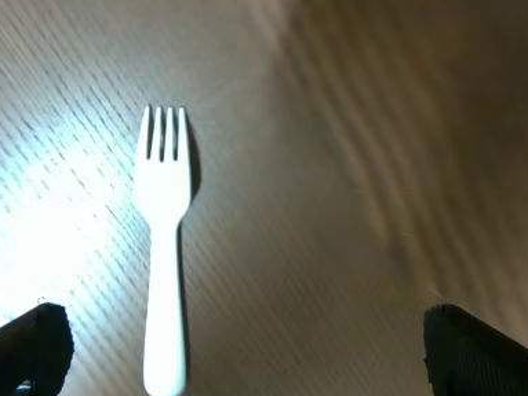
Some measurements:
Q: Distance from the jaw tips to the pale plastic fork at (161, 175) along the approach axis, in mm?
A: 111 mm
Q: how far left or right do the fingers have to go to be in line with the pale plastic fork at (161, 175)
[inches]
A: Left: 1.4 in
